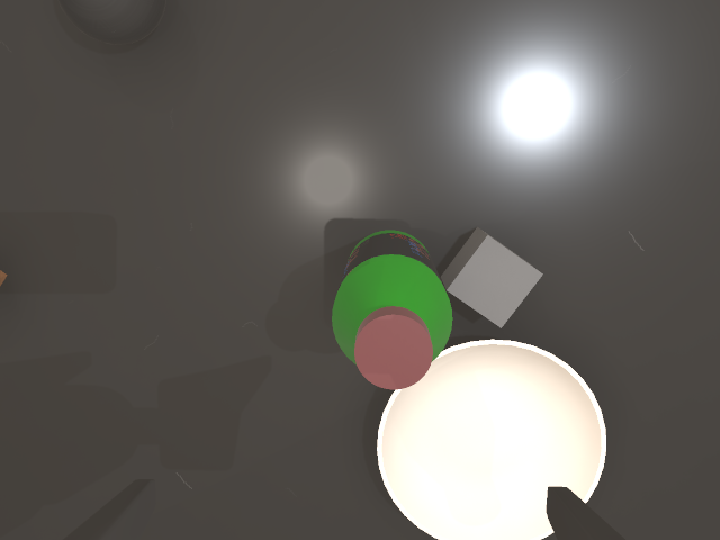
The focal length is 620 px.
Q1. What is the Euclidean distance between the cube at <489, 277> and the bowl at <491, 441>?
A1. 12.2 cm

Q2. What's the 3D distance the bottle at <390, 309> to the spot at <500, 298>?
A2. 12.9 cm

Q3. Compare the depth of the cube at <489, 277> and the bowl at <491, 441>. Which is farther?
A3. the bowl

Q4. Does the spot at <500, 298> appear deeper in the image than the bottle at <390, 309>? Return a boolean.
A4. true

